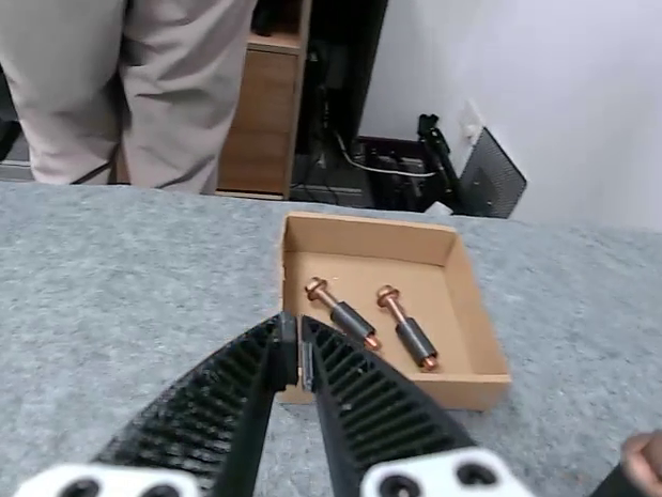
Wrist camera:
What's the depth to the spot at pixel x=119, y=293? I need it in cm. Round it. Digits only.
38
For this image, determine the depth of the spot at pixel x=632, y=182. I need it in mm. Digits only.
803
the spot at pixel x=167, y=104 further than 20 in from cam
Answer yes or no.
yes
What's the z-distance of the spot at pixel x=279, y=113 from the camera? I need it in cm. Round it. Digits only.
104
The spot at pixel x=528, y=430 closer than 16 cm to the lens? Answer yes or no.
no
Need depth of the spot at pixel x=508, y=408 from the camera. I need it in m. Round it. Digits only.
0.34
